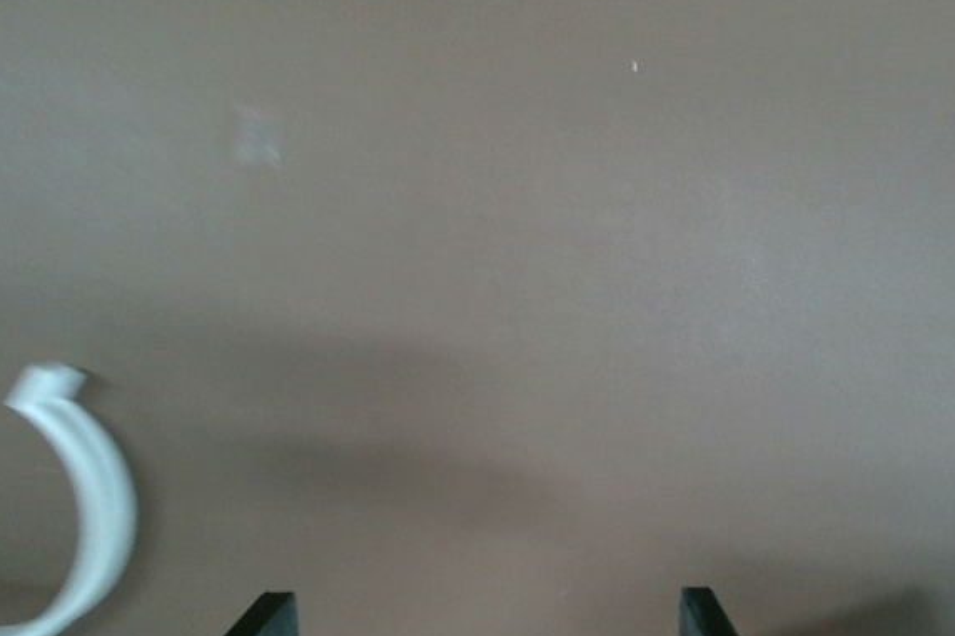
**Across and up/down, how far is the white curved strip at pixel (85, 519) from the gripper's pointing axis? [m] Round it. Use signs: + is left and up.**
(0.25, -0.05)

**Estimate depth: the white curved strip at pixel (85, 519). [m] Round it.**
0.37

